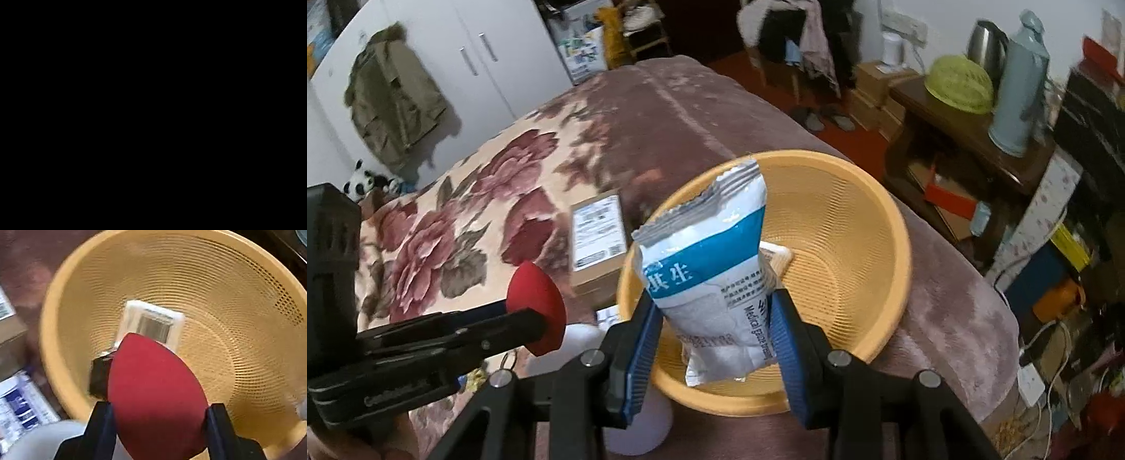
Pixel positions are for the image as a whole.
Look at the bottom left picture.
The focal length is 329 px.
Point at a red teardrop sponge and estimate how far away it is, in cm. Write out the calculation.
Position in the image: (158, 403)
Opposite edges: (117, 351), (191, 458)
Apparent span = sqrt((191 - 117)^2 + (458 - 351)^2) = 130 px
Physical span: about 5.0 cm
Depth = focal length * physical span / apparent span = 329 * 5.0 / 130 = 12.7 cm
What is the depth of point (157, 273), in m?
0.392
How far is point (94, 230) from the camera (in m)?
0.444
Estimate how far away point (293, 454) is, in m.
0.360
